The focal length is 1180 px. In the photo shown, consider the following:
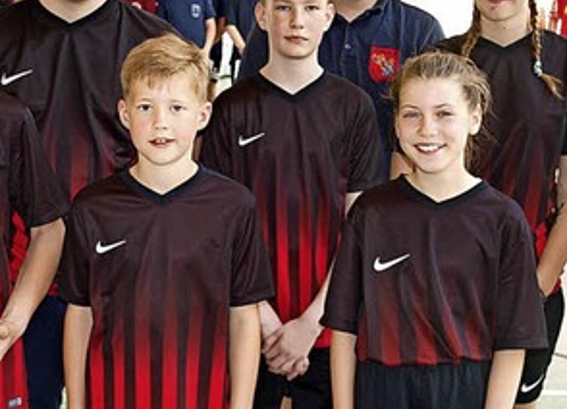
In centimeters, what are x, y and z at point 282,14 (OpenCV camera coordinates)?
(0, -50, 317)

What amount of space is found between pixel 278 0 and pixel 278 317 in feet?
2.84

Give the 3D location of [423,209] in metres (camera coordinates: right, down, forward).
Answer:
(0.33, 0.01, 2.84)

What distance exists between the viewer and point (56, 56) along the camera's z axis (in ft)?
10.7

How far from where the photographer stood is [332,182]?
3261 millimetres

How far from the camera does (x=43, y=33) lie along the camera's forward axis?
10.8ft

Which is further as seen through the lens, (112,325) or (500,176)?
(500,176)

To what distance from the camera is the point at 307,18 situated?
317 centimetres

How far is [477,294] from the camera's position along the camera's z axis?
2.86 meters

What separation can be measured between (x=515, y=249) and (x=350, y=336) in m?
0.45

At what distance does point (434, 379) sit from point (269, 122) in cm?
85

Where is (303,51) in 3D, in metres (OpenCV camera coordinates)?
(0.05, -0.41, 3.19)

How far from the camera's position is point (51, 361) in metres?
3.37

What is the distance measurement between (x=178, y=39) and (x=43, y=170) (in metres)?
0.47

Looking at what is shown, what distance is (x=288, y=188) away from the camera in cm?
326

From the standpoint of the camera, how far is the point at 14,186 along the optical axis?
2939mm

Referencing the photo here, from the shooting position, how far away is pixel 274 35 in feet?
10.6

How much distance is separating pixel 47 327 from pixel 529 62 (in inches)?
60.6

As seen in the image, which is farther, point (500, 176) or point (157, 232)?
point (500, 176)

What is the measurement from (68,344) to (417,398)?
869 millimetres
